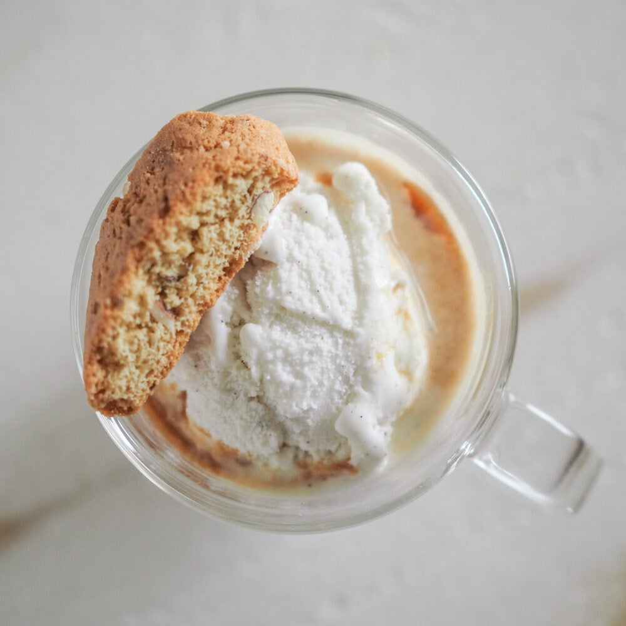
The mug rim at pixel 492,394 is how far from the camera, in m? 0.190 metres
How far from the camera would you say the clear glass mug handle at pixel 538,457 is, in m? 0.201 metres
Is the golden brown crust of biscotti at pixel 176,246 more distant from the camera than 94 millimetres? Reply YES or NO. YES
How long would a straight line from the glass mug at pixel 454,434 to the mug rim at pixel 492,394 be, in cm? 1.2 centimetres
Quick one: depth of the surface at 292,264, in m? 0.173 metres
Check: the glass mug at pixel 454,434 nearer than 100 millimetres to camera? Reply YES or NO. NO
